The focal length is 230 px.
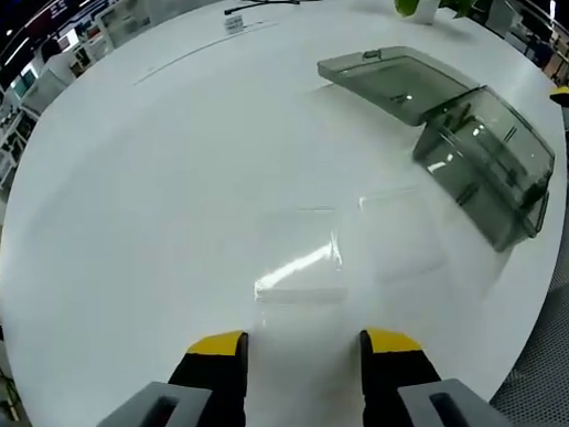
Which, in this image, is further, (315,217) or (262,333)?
(315,217)

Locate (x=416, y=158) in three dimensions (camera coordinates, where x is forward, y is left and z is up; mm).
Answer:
(166, -107, 48)

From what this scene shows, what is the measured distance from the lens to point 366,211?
15.1cm

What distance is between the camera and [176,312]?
5.10 inches

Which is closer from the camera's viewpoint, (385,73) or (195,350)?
(195,350)

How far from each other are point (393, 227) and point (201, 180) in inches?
5.76

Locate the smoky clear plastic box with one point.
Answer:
[484,160]

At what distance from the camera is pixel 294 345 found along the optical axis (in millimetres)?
117

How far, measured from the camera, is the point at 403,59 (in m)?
0.219

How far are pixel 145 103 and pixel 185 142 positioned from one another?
14.1cm

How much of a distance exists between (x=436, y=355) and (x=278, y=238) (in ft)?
0.426

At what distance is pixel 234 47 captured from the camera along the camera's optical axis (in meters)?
0.299

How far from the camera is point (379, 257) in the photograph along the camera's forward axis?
13.6 centimetres

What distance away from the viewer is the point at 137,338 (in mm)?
121

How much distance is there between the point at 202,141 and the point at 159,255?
10.6 cm

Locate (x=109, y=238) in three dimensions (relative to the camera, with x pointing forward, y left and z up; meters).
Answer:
(0.159, 0.152, -0.018)

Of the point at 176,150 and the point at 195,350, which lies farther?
the point at 176,150

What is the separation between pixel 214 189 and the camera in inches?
6.66
